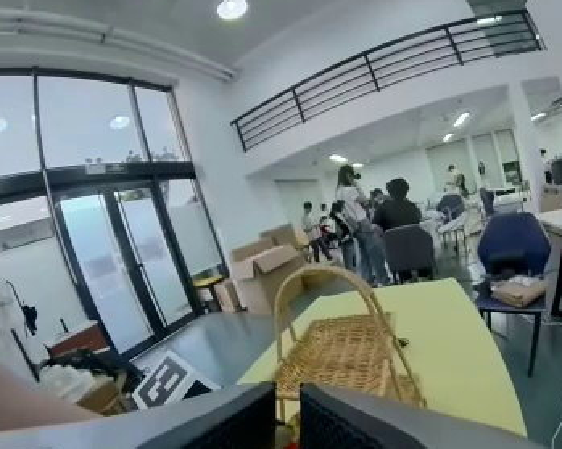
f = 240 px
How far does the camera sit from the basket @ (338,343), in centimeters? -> It's 35.5 cm away.
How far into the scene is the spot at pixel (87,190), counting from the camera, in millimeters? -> 2871 mm from the camera.
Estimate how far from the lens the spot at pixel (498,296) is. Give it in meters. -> Its depth is about 0.994 m.
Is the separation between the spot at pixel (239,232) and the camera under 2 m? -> No.
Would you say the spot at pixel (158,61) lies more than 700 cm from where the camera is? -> No.
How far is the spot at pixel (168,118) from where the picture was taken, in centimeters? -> Somewhere near 427.7 cm.
